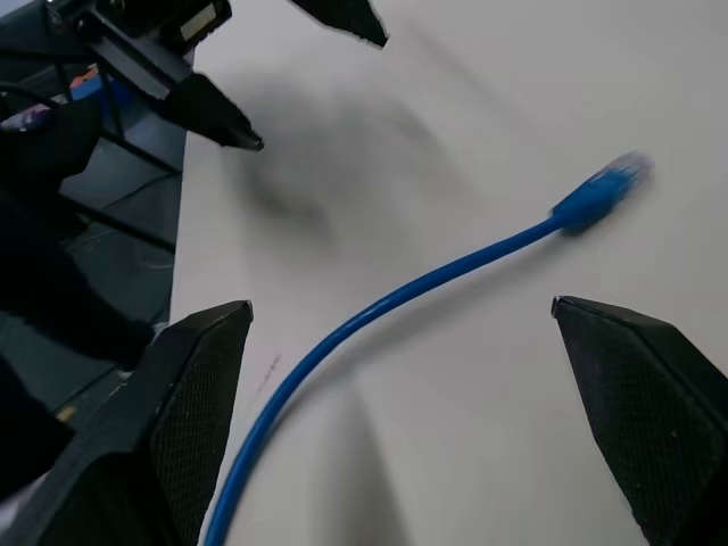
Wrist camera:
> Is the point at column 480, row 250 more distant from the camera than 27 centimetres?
no
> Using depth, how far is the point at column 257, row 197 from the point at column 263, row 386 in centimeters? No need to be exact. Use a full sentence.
The Euclidean distance from the point at column 257, row 197 to the point at column 263, row 386 measures 11 centimetres.
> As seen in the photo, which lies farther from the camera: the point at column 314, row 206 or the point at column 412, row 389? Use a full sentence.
Of the point at column 314, row 206 and the point at column 412, row 389, the one with the larger depth is the point at column 314, row 206.
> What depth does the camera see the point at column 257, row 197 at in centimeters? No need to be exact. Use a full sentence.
In this image, the depth of the point at column 257, row 197 is roughly 23 centimetres.
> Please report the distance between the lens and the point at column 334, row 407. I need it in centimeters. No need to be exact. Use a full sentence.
The depth of the point at column 334, row 407 is 14 centimetres.
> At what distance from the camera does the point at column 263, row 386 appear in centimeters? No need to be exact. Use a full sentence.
The scene depth at the point at column 263, row 386 is 16 centimetres.
